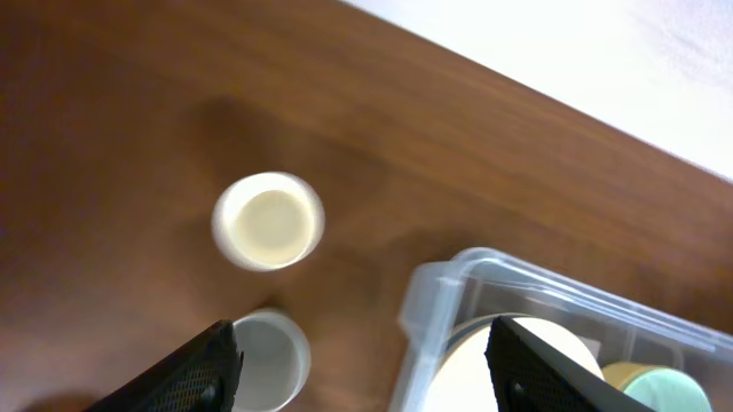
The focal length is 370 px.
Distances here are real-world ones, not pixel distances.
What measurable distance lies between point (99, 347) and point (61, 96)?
0.24 meters

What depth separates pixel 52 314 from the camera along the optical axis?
13.17 inches

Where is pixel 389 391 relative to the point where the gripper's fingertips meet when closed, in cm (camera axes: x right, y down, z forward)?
(2.3, 16.1, 29.3)

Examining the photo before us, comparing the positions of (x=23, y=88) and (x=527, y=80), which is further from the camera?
(x=527, y=80)

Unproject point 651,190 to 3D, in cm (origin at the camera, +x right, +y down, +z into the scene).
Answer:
(35.9, -2.1, 46.7)

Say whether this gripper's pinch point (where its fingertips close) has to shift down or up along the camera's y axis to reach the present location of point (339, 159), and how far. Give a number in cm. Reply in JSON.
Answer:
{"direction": "up", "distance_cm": 8.4}

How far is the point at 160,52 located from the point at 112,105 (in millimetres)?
71

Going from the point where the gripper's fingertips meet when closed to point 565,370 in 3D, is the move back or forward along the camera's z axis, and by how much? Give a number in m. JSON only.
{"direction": "back", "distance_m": 0.030}

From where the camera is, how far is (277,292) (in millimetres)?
374

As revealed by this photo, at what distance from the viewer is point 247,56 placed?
0.39m

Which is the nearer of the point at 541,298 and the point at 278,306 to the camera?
the point at 278,306

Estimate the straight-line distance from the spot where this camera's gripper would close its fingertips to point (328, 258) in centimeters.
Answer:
29.5

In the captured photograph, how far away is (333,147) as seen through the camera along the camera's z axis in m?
0.40

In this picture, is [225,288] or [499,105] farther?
[499,105]

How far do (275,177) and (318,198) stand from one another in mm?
93

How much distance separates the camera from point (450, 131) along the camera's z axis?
1.387 ft

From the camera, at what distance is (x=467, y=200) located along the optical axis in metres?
0.42

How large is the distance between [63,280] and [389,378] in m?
0.33

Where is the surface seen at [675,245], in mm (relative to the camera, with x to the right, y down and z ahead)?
(390, 49, 468)

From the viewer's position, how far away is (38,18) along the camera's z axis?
0.35 metres

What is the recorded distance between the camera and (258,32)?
1.280ft

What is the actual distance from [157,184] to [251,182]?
0.423 ft

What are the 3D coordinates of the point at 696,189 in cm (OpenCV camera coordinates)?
(42.8, -2.3, 48.0)

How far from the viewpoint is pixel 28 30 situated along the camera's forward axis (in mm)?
349

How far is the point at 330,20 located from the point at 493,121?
21.7cm
